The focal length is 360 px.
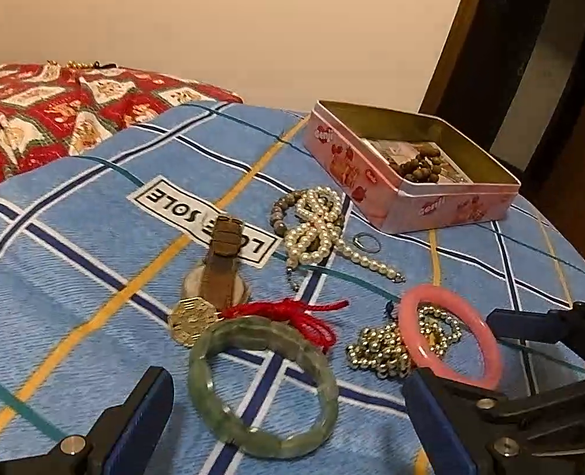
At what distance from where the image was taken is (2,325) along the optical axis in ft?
0.392

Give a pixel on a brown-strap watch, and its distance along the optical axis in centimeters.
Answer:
(220, 265), 18.3 centimeters

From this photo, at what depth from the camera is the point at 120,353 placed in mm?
133

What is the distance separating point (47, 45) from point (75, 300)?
1.911 meters

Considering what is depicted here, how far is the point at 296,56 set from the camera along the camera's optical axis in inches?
50.06

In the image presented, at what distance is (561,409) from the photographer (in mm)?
97

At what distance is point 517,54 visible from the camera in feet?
7.379

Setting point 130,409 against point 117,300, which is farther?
point 117,300

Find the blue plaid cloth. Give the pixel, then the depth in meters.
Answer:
(109, 341), 0.135 meters

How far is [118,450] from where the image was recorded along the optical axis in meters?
0.066

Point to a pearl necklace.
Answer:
[314,224]

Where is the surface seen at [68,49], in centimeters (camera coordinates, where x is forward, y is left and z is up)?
(132.2, 106.4, 94.5)

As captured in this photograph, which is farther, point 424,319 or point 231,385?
point 424,319

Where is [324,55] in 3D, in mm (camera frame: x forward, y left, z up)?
(1251, -123, 699)

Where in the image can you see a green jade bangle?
(279, 443)

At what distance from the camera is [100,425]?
0.239ft

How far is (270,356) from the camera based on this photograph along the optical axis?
0.517 ft

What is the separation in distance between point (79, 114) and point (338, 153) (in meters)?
0.258

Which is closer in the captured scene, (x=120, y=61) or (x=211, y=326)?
(x=211, y=326)

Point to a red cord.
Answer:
(288, 311)

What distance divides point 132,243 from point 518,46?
3224 millimetres

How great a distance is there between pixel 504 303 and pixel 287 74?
4.235 ft
